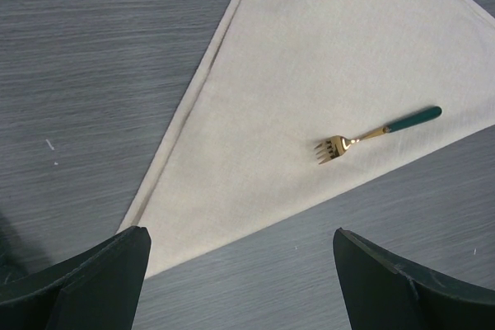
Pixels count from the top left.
How far would the fingers have to move in a straight line to touch the green-handled fork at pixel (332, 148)?
25.7 cm.
Can you tell me the distance from the gripper's fingers to the beige napkin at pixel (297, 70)?
26.2 cm.
